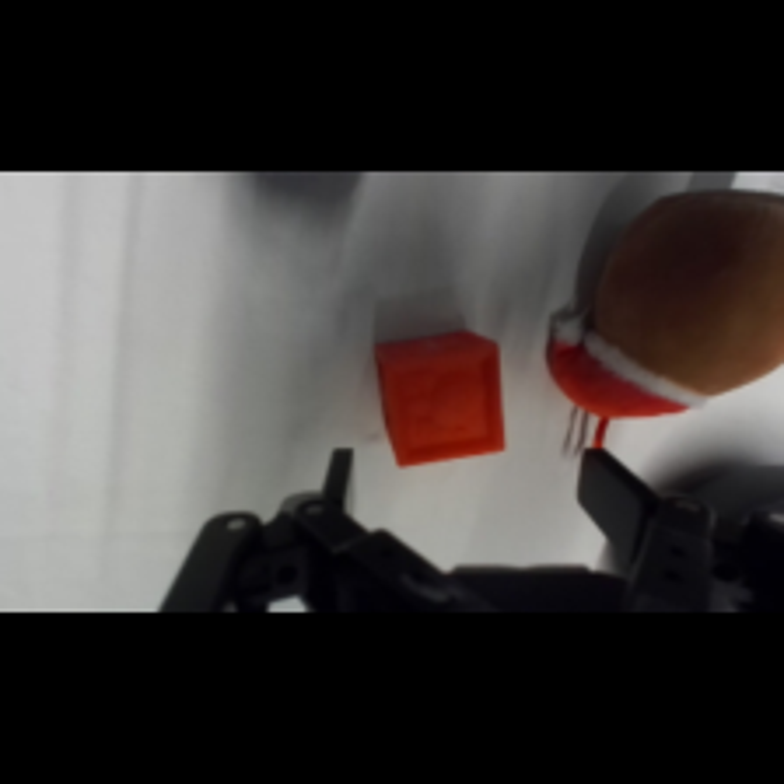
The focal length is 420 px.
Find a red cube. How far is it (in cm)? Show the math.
Position in the image: (442, 397)
Opposite edges: (387, 405), (497, 390)
Span in pixels = sqrt((497 - 387)^2 + (405 - 390)^2) = 111 px
Physical span ≈ 5.3 cm
Distance from the camera = focal length * physical span / span in pixels = 420 * 5.3 / 111 = 20.1 cm
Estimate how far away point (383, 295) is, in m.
0.23
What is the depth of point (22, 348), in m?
0.22
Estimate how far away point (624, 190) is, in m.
0.23
